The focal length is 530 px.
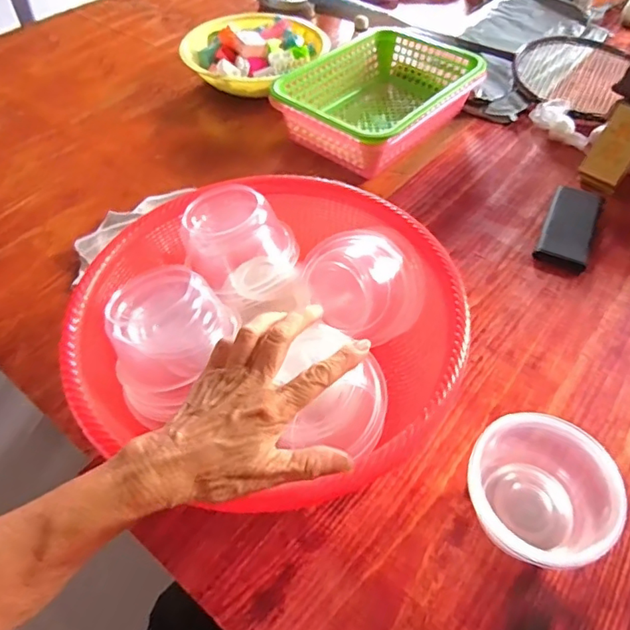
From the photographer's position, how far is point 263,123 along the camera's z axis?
0.863 meters

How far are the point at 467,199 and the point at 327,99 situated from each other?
0.295m

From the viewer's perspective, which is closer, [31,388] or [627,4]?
[31,388]

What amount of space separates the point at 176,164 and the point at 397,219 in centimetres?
41.5

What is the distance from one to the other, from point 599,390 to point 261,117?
65.2cm

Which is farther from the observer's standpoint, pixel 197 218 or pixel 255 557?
pixel 197 218

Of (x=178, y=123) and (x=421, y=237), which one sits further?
(x=178, y=123)

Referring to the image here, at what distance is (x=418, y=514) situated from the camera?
47.5 centimetres

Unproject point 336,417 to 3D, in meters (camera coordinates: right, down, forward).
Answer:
(0.019, 0.087, 0.455)

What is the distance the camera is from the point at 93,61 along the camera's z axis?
40.06 inches

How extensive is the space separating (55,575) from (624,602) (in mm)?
420

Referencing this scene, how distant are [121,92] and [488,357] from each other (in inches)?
31.14

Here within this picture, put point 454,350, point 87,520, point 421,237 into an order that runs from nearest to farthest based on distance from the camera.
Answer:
point 87,520 < point 454,350 < point 421,237

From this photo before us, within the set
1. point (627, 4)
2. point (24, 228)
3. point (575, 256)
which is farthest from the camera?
point (627, 4)

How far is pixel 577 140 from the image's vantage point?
2.574ft

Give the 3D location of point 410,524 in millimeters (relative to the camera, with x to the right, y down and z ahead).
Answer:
(84, 183, 470)

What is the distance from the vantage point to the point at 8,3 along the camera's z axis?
129.4cm

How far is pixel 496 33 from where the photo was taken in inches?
38.55

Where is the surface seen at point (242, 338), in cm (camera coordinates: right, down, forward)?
(-5.0, 1.6, 37.1)

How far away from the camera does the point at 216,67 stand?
2.766 feet

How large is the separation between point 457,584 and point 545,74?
0.844 m

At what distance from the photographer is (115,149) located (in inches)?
32.03

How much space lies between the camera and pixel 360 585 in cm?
44.3
